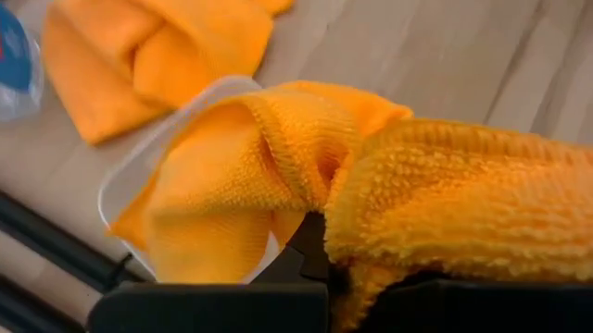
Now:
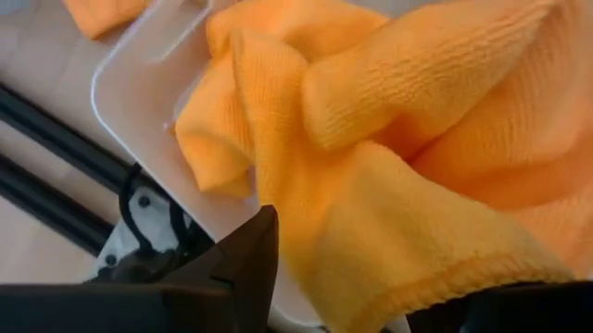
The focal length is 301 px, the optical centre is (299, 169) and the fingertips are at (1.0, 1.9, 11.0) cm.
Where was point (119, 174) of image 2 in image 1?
[104, 271]
